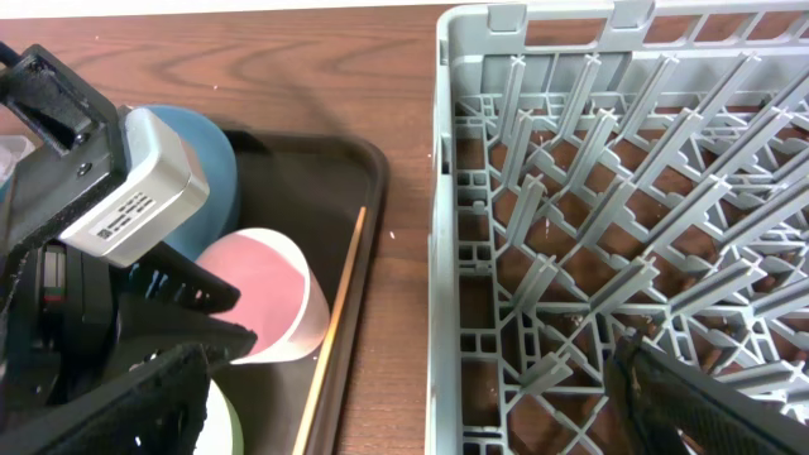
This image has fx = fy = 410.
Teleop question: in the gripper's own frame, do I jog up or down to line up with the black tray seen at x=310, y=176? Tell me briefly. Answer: Go down.
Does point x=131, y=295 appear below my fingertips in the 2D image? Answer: No.
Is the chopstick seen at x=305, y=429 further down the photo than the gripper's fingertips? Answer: Yes.
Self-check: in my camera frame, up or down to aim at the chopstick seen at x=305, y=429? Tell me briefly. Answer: Down.
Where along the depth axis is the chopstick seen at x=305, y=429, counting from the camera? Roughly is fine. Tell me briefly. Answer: Somewhere near 27 cm.
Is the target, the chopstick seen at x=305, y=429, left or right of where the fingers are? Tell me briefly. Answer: From what I can see, left.
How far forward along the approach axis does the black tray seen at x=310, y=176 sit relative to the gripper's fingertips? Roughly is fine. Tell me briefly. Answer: About 28 cm along the axis.
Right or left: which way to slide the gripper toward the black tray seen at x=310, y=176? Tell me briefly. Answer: Hmm, left.
